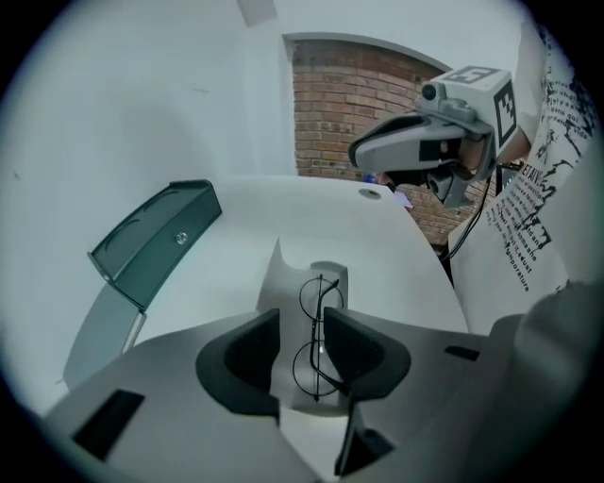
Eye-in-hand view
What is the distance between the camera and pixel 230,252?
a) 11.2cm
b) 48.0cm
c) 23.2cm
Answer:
c
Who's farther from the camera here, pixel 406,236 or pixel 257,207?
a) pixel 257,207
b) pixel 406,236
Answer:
a
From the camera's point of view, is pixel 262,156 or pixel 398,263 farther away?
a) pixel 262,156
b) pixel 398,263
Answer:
a
